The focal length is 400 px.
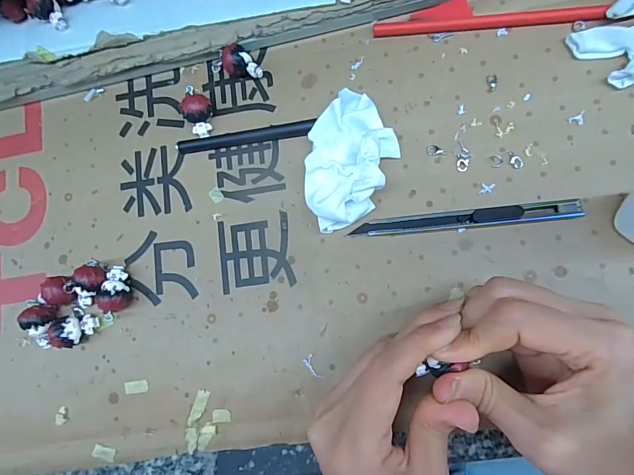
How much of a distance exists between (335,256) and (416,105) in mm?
113

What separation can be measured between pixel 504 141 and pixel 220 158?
187 millimetres

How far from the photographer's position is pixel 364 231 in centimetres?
25.1

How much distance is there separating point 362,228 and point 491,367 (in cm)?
11.2

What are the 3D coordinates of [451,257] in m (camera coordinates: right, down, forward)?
(0.083, 0.012, 0.244)

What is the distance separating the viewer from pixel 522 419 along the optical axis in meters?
0.17

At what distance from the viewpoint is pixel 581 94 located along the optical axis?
24.7 centimetres

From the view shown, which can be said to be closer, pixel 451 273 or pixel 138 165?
pixel 451 273

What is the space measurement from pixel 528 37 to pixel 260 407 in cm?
29.2

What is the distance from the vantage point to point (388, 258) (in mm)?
249

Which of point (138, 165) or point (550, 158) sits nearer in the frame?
point (550, 158)

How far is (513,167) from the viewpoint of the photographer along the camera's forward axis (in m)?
0.24

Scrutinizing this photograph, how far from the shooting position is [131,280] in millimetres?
269

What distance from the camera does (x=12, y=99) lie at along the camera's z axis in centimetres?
29.2

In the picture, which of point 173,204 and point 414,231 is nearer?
point 414,231

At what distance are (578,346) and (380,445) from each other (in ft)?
0.30

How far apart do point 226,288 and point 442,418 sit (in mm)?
151

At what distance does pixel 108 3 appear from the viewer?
27.9 centimetres

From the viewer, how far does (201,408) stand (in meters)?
0.25

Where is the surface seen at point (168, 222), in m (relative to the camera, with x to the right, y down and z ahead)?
(-0.103, -0.010, 0.274)

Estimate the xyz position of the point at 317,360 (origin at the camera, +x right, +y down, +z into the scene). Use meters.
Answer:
(0.000, 0.076, 0.245)
